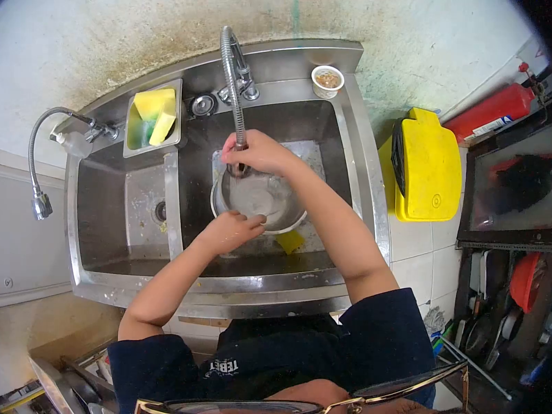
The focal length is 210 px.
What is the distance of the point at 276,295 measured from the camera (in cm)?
44.1

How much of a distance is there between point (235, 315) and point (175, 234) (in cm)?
24.2

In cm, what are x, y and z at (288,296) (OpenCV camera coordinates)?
(3.1, 19.6, 43.7)

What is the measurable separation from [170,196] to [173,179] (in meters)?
0.04

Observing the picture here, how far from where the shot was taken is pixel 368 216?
44.2 centimetres

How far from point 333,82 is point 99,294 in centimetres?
91.2

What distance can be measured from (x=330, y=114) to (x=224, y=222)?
1.314 feet

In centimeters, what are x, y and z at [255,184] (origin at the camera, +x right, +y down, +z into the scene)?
(-5.4, -5.8, 55.0)

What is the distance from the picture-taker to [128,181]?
77.6 centimetres

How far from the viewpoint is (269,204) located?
53.9cm

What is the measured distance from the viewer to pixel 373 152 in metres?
0.44

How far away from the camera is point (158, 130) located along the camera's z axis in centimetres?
36.5

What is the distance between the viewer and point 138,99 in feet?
1.26

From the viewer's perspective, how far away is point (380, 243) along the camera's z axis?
0.43m

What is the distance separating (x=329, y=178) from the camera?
2.398ft

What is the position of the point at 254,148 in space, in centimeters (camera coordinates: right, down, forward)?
(-3.2, -8.9, 31.7)
